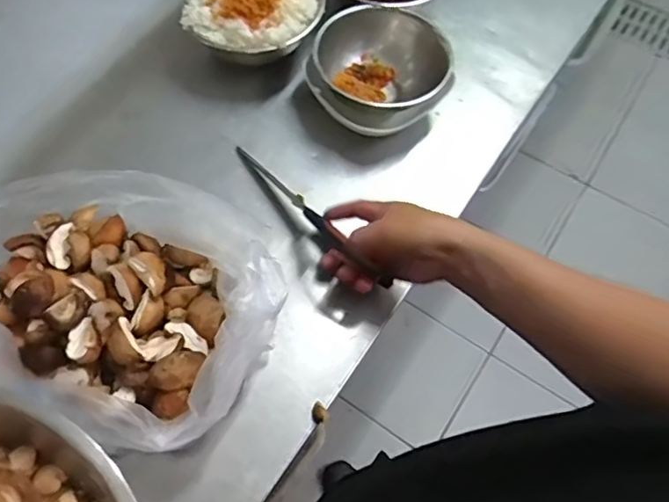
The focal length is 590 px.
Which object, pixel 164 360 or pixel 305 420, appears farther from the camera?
pixel 305 420

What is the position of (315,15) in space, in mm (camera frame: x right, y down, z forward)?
(-27, -288, 726)

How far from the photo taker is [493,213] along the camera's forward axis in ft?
6.344

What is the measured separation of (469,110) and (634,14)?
6.884ft

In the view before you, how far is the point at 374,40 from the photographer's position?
73.5 cm

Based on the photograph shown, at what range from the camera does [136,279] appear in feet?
1.792

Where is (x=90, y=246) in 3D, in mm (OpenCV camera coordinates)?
(-253, -5, 574)

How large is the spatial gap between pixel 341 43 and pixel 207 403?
0.469 meters

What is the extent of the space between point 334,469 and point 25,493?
1160 millimetres

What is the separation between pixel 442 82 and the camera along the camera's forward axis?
70.9 centimetres

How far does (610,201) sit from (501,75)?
133.5 centimetres

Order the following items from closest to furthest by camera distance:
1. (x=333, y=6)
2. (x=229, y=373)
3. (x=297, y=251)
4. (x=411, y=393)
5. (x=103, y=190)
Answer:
(x=229, y=373), (x=103, y=190), (x=297, y=251), (x=333, y=6), (x=411, y=393)

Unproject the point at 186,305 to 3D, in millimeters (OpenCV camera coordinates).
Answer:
(-149, 55, 574)

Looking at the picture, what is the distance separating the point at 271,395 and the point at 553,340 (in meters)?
0.250

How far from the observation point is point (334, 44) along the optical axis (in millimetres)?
728

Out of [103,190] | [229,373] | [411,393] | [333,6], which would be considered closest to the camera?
[229,373]

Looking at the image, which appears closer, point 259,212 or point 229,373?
point 229,373

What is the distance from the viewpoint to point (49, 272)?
0.561 meters

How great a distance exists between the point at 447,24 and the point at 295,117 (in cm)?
25.3

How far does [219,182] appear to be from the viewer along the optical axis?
69.6cm

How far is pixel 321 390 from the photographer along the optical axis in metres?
0.585

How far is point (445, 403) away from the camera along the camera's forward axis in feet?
4.703
